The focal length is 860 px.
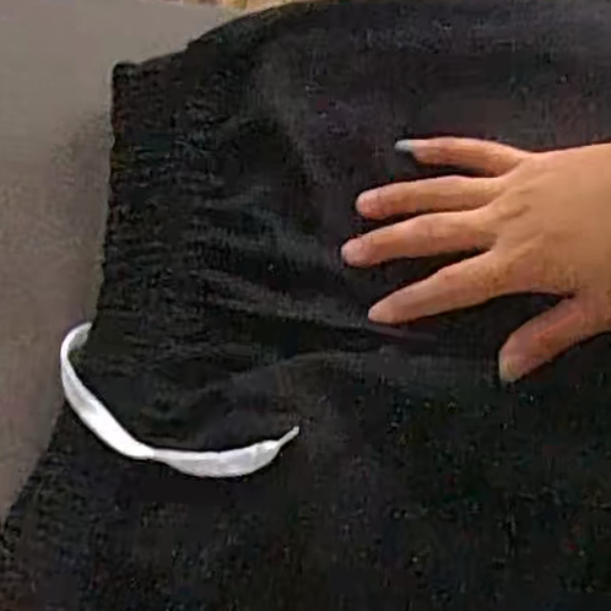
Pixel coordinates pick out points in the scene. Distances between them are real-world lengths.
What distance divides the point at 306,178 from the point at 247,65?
75 mm

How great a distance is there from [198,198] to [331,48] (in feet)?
0.394

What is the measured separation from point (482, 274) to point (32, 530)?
25.2cm

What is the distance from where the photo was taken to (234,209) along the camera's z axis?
0.474 meters

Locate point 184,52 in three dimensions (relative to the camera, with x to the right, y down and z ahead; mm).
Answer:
(-69, -146, 484)

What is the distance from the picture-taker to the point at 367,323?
17.88 inches

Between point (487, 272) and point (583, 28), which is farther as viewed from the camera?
point (583, 28)

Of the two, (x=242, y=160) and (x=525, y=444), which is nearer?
(x=525, y=444)

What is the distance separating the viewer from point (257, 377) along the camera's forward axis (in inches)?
17.53

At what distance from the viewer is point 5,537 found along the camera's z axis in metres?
0.428

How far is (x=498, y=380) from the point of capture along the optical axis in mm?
439

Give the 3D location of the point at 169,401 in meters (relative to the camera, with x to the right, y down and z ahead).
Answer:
(-0.067, 0.046, 0.438)

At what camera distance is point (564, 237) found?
42.3 cm

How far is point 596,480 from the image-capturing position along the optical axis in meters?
0.423

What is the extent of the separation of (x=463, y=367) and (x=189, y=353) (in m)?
0.139

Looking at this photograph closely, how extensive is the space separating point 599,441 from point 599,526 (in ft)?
0.128

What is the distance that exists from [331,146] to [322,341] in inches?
4.59

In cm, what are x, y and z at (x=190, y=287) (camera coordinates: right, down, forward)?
(-6.0, -1.0, 45.6)

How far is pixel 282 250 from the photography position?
468mm

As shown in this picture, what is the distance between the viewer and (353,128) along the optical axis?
1.617 feet
